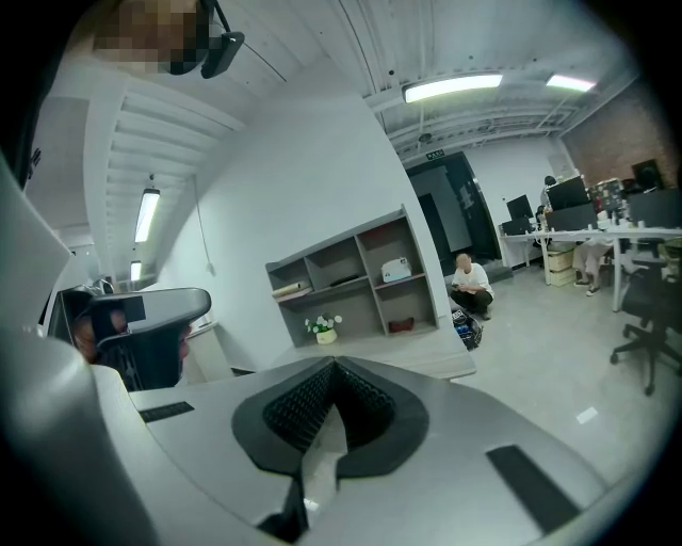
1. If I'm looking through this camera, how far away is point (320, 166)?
About 85.6 cm.
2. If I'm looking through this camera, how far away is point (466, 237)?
About 301.3 cm.
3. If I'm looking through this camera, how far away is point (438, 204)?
About 309.7 cm.
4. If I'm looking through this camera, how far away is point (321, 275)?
About 95.0 cm.
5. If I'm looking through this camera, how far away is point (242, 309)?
About 131.8 cm.
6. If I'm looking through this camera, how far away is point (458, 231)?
About 305.5 cm.
